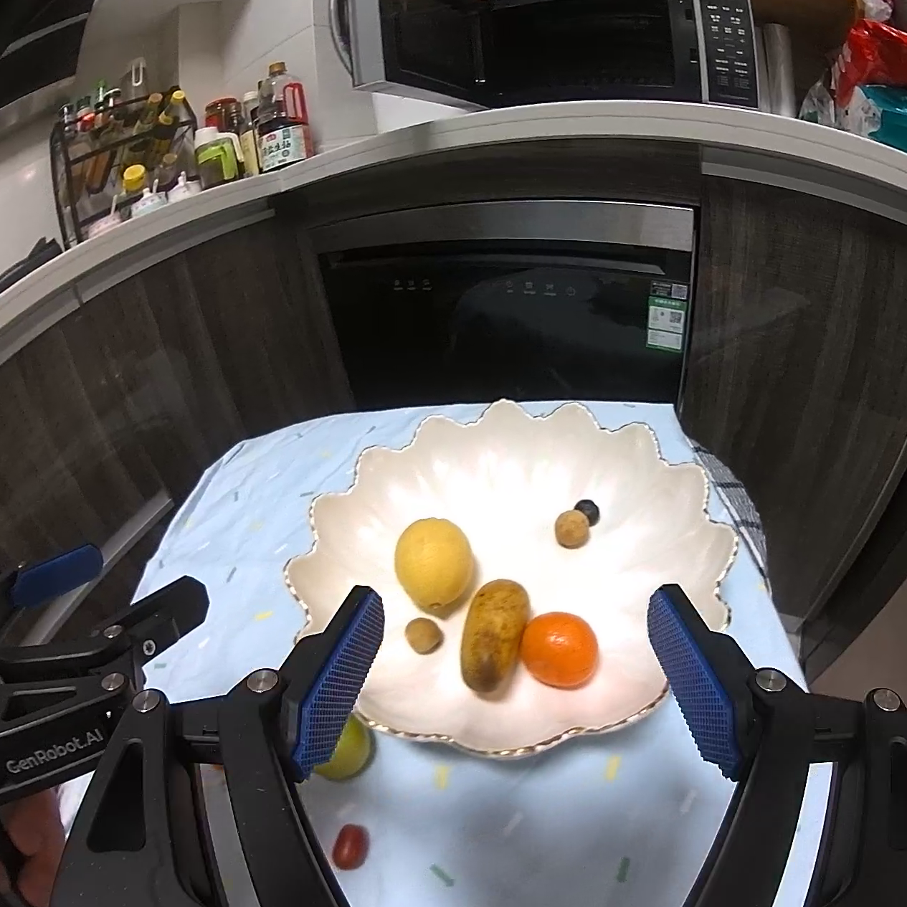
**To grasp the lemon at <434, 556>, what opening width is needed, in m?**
approx. 0.052 metres

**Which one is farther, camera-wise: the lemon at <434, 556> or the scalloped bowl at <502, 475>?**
the scalloped bowl

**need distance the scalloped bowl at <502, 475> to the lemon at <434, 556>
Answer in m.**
approx. 0.118 metres

